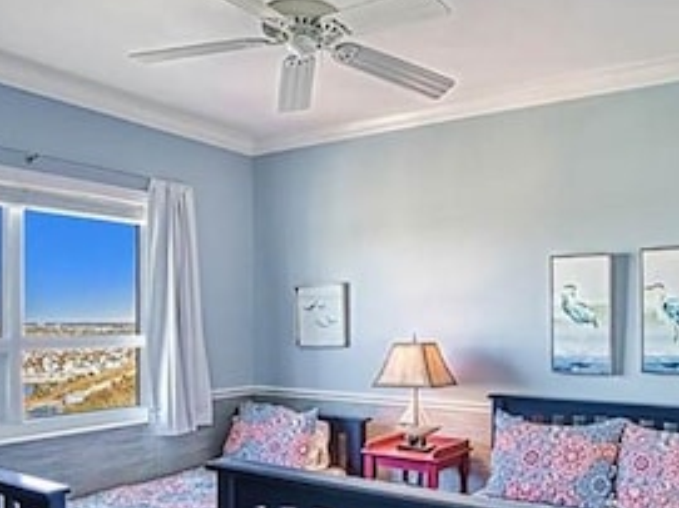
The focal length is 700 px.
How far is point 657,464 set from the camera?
290 centimetres

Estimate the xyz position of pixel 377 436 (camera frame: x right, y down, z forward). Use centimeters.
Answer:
(25, 115, 429)

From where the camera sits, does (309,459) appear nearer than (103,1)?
No

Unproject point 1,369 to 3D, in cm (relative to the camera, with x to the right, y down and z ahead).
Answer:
(-172, 62, 382)

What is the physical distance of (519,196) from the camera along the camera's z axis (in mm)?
3951

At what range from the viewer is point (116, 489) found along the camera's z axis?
404cm

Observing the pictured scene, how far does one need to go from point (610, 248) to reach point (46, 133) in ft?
10.1

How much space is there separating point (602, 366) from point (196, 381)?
2484mm

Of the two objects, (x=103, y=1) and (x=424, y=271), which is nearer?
(x=103, y=1)

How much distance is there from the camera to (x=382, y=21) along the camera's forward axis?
241 cm

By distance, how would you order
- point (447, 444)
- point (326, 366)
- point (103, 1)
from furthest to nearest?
point (326, 366) > point (447, 444) > point (103, 1)

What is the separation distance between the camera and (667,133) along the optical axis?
346 cm

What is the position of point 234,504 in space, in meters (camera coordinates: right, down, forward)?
(-0.30, 0.74, 2.04)

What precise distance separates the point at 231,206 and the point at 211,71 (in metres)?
1.37

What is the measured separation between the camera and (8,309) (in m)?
3.88

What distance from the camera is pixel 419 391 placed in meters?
4.18

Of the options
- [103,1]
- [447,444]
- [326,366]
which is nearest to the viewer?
[103,1]

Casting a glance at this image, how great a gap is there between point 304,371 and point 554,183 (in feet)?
6.93

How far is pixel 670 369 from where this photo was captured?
10.8 ft

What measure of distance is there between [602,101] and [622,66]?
216 millimetres

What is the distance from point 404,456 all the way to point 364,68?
6.95 feet

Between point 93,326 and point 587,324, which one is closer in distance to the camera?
point 587,324

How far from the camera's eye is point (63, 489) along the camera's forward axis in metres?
2.75
